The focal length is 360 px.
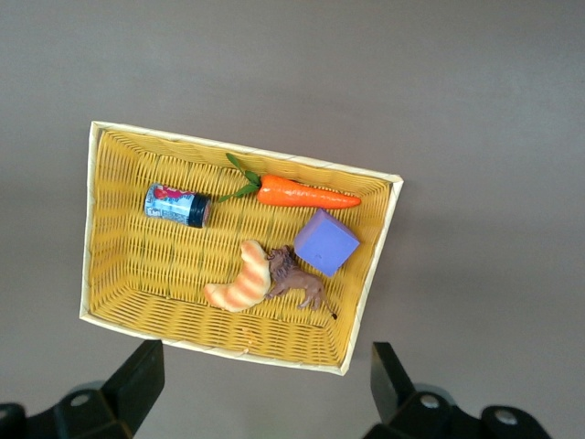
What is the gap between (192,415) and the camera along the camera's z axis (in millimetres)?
601

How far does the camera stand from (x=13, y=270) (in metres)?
0.55

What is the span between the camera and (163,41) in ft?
1.54

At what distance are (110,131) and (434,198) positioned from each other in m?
0.45

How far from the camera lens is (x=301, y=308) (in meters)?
0.53

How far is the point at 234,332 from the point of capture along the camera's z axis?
1.732 ft

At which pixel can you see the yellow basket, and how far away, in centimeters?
(114, 274), 53.0 centimeters

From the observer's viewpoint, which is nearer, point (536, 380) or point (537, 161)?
point (537, 161)

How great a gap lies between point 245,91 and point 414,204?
288 millimetres

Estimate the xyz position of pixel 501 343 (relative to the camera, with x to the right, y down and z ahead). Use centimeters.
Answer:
(33.1, 19.6, 56.2)

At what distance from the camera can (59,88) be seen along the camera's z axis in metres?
0.49

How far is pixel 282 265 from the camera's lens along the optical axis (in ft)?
1.66

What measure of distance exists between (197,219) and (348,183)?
0.680ft

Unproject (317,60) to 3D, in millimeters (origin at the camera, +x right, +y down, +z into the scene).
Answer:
(31, -215, 473)

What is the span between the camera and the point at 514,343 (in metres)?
0.56

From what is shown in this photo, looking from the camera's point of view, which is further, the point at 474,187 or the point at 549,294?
the point at 549,294

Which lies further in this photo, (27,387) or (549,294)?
(27,387)

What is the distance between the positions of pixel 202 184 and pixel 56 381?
1.408 ft
